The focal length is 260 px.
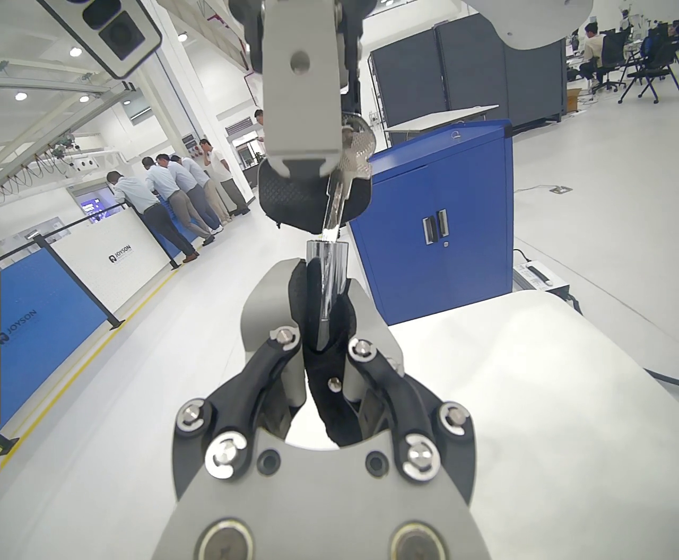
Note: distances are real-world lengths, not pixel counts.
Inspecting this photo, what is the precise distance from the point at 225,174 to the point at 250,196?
760mm

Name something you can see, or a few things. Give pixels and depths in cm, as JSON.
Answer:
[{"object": "white counter", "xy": [538, 368], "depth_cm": 35.2}]

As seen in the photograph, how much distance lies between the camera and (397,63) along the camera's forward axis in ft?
9.96

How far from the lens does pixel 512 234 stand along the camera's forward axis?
104.8cm

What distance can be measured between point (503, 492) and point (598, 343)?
0.27 meters

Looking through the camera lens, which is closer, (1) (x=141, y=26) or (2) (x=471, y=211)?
(1) (x=141, y=26)

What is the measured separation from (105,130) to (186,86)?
2310 mm

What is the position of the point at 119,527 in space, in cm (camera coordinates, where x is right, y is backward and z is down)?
(-85.5, -93.0, 101.1)

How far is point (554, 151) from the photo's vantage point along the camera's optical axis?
2.59 metres

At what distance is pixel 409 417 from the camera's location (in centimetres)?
6.7

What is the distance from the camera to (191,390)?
1508 millimetres

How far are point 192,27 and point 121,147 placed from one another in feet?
9.60

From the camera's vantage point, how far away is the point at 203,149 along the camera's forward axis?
16.811ft

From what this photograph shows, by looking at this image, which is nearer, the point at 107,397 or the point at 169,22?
the point at 107,397

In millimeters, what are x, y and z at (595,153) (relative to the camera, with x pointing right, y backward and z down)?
(2624, -2224, -1270)

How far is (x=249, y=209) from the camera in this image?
5573 millimetres

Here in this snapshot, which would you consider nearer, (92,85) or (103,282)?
(103,282)

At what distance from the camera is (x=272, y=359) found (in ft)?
0.28
